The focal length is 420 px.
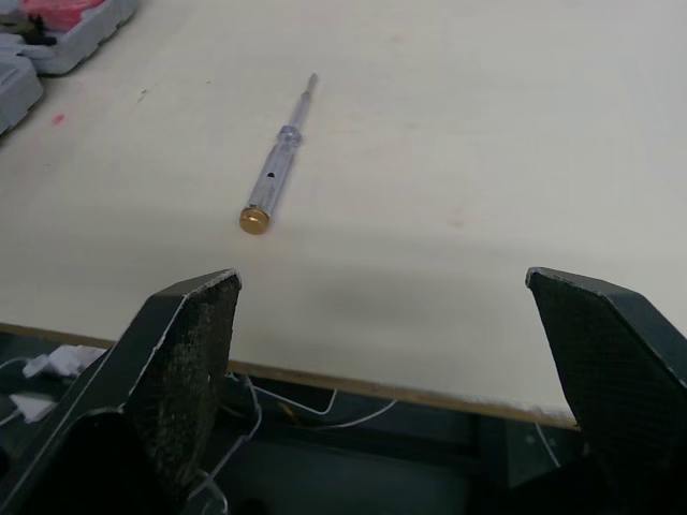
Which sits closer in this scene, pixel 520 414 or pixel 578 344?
pixel 578 344

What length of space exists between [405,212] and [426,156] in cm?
4.8

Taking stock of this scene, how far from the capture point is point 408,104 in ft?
0.879

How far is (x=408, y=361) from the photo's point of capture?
15.5cm

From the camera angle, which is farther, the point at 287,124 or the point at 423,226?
the point at 287,124

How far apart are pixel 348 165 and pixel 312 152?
2.3cm

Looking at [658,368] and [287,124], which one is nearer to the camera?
[658,368]

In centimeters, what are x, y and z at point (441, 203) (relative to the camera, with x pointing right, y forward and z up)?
(4.9, 21.0, 2.8)

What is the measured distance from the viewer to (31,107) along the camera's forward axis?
258 mm

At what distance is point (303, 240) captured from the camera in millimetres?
195

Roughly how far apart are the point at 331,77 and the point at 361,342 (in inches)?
7.99

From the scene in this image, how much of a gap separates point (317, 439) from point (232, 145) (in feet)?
2.213

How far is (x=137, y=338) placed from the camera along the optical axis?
0.064 metres

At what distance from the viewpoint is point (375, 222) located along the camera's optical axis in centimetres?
20.3

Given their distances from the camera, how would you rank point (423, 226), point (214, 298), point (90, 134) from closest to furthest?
point (214, 298) < point (423, 226) < point (90, 134)

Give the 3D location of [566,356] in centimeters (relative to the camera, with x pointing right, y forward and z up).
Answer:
(4.6, 8.5, -2.0)

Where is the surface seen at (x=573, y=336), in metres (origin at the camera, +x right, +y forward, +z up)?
(0.046, 0.082, -0.015)

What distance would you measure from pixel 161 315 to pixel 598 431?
0.256 ft

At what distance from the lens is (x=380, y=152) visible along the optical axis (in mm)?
237

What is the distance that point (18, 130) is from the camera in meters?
0.243

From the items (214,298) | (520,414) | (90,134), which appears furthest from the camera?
(90,134)

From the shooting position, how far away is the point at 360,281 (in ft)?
0.583

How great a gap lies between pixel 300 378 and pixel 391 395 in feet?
0.111
